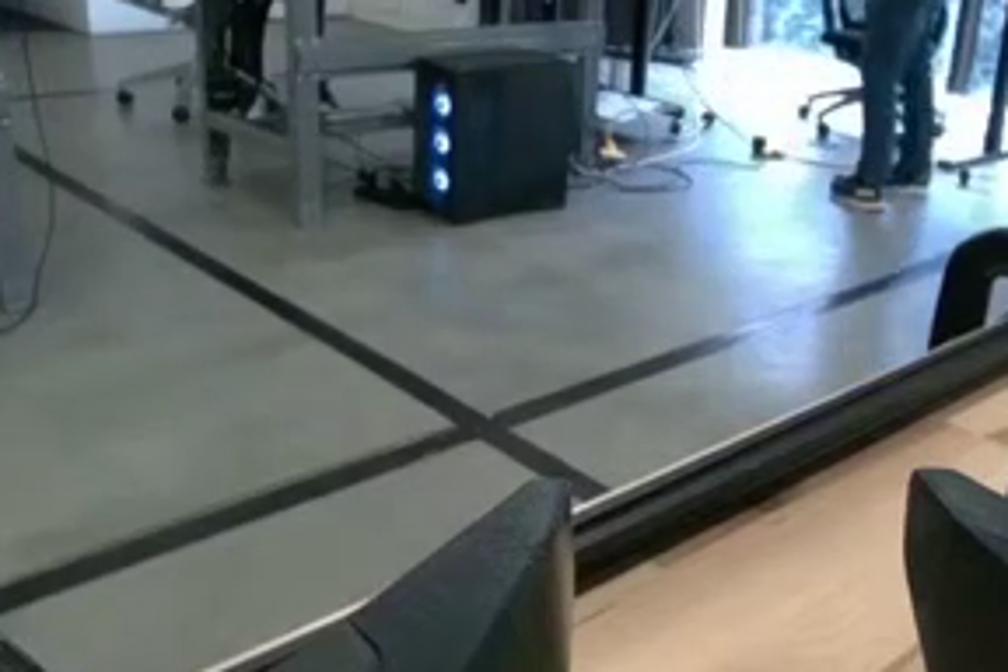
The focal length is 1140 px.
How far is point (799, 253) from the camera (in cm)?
345.5
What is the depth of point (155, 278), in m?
2.924
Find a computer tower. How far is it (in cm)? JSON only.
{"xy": [498, 99], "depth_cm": 336.1}
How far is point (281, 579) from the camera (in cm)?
177.9
